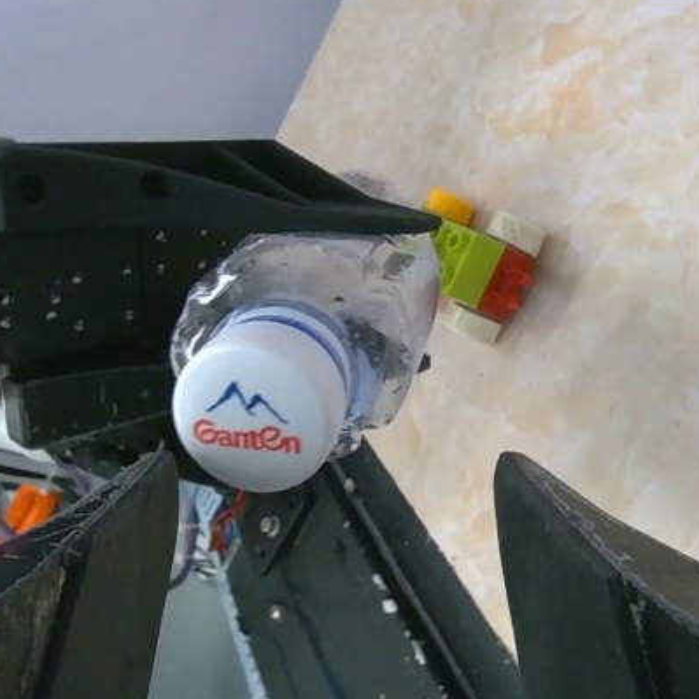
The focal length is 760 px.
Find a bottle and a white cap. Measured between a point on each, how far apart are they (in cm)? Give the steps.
Bottle: at (309, 317), depth ≈ 15.3 cm
White cap: at (267, 379), depth ≈ 13.8 cm
Difference across the image ≈ 1.4 cm
Depth difference = 15.3 − 13.8 = 1.5 cm
Distance = √(difference across the image² + depth difference²) = √(1.4² + 1.5²) = 2.1 cm
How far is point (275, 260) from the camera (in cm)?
16.8
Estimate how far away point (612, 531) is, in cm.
10.2
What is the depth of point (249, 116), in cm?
74.4
